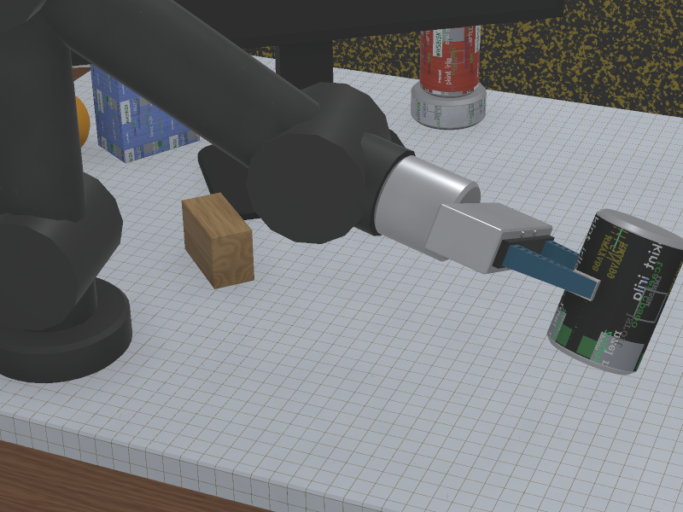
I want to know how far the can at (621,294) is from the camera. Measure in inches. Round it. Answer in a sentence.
It's roughly 43 inches from the lens.
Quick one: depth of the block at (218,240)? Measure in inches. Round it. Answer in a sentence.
I'd say 53 inches.
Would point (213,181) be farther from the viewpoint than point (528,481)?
yes
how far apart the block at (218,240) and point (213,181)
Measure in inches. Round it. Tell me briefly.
Somewhere around 8 inches.
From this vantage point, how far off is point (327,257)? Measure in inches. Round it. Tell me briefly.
Around 55 inches.
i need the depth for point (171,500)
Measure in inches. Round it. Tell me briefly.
Roughly 92 inches.
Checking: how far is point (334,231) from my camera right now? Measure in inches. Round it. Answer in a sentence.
It's 47 inches away.
